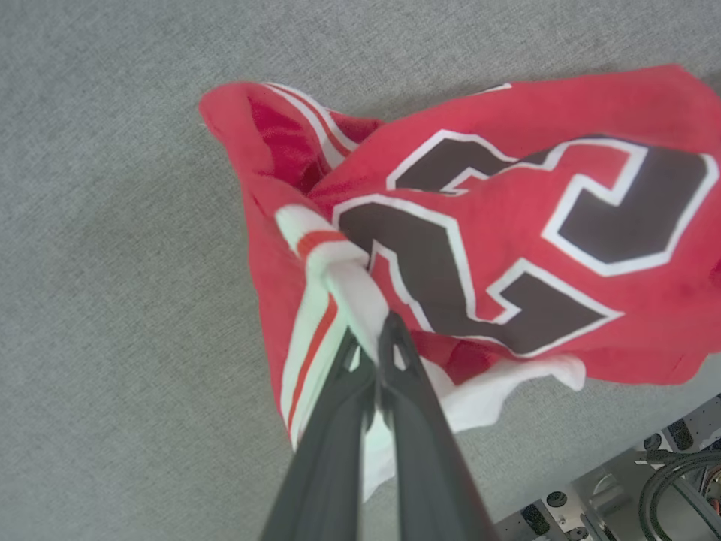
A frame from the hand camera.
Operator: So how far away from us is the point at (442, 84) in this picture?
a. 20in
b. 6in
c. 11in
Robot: b.
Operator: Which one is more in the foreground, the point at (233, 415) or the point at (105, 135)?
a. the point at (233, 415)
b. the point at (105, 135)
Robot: b.
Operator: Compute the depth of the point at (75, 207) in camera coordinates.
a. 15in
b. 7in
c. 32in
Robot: b.
